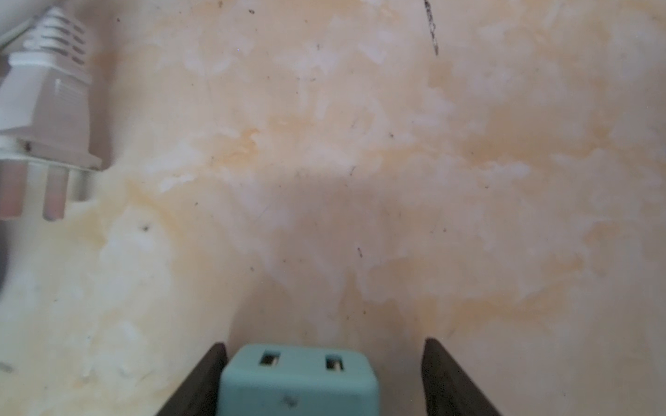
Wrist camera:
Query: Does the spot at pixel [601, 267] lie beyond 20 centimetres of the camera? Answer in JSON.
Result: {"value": false}
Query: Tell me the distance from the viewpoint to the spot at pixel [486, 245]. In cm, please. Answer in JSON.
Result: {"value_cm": 10.8}
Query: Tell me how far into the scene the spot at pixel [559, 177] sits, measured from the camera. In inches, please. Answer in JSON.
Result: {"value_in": 4.4}
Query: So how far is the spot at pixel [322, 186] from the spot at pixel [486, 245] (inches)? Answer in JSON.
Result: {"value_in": 2.3}
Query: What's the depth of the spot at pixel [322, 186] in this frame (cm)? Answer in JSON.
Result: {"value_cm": 10.7}
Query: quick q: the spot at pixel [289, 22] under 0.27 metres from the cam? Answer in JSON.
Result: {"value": true}
